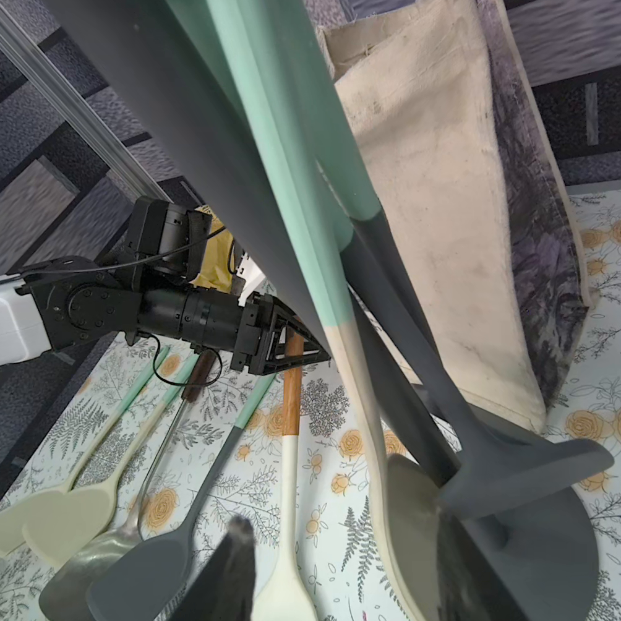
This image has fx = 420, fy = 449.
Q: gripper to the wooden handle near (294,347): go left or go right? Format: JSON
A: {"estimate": "left"}
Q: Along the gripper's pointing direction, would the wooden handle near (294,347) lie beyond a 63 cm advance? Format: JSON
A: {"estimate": false}
